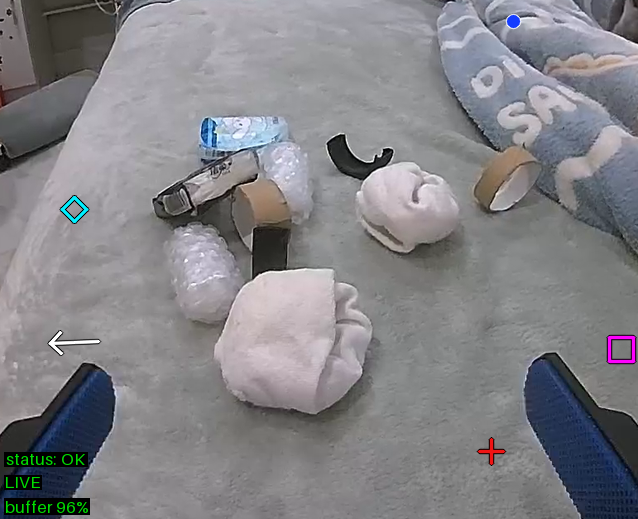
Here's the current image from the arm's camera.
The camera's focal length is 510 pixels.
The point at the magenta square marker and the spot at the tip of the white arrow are 323 millimeters apart.
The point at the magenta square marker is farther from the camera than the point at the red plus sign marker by 40 millimeters.
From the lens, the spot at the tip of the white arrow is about 259 millimeters away.
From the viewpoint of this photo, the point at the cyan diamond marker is 364 millimeters away.
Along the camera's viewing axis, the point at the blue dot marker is 522 millimeters out.
